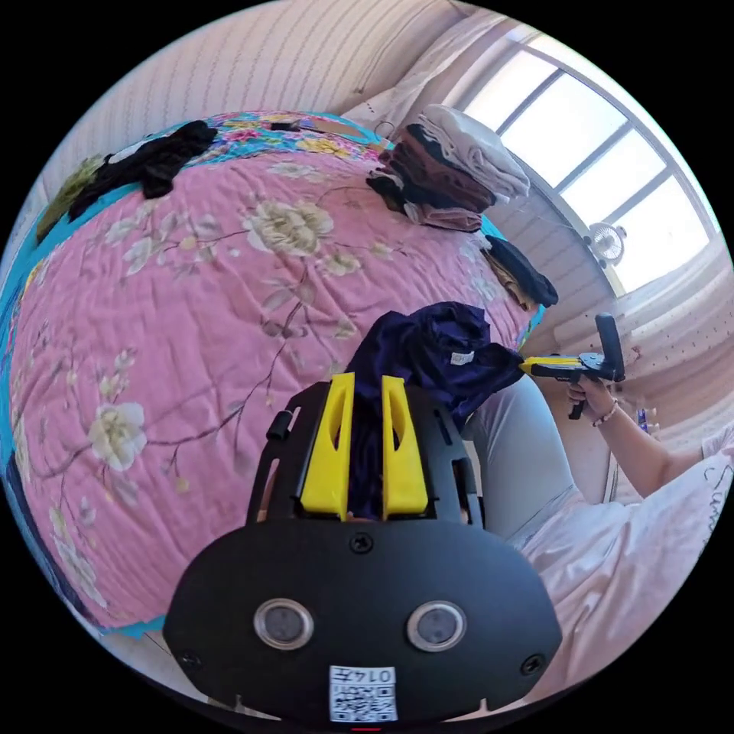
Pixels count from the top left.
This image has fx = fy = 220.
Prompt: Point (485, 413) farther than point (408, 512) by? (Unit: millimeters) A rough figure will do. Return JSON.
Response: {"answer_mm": 438}

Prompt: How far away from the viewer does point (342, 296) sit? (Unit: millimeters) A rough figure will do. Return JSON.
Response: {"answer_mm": 340}

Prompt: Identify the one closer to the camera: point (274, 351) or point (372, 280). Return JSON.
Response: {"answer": "point (274, 351)"}

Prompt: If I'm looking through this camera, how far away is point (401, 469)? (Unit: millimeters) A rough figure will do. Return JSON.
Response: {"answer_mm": 71}

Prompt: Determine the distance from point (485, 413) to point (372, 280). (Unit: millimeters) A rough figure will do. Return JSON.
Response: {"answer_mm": 416}

